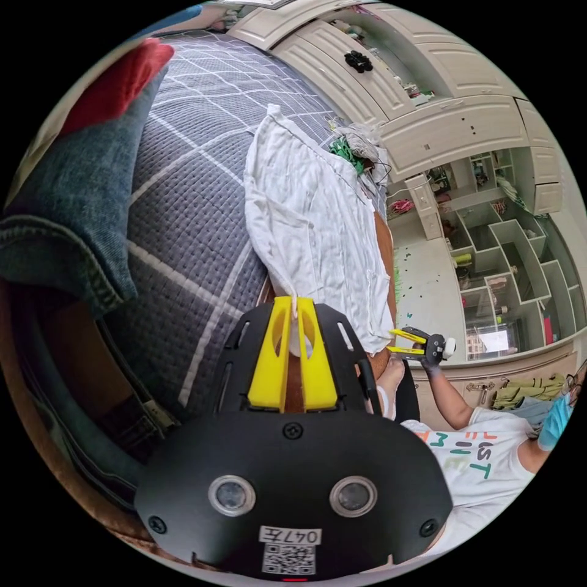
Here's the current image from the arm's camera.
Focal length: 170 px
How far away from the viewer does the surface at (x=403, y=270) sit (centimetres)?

About 235.1 cm.

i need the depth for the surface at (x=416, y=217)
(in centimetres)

About 240.9 cm.

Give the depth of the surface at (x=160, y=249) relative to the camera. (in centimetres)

About 20.3 cm.

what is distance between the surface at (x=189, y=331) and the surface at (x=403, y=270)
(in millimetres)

About 2859 mm.

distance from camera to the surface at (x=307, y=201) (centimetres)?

About 48.6 cm.

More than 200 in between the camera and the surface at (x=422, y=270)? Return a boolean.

False

